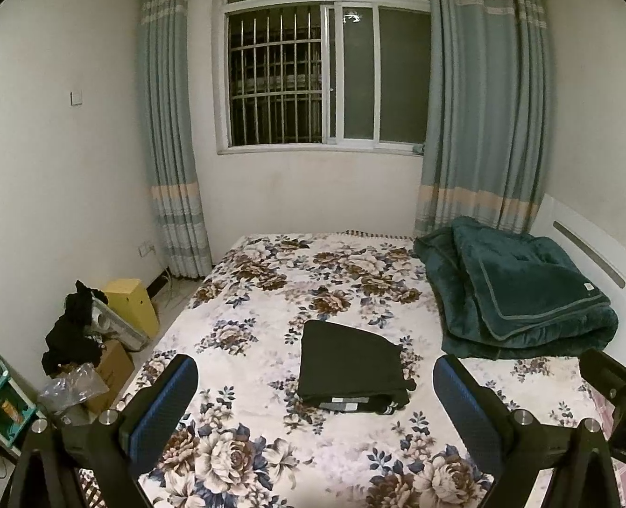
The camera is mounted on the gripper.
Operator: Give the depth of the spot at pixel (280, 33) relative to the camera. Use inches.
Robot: It's about 59.8 in away.
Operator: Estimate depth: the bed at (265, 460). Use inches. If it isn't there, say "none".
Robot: About 21.3 in from the camera.
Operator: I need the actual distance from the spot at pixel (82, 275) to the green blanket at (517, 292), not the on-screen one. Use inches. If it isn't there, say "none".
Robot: Estimated: 80.8 in.
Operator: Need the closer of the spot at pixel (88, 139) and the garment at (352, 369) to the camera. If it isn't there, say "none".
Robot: I'd say the garment at (352, 369).
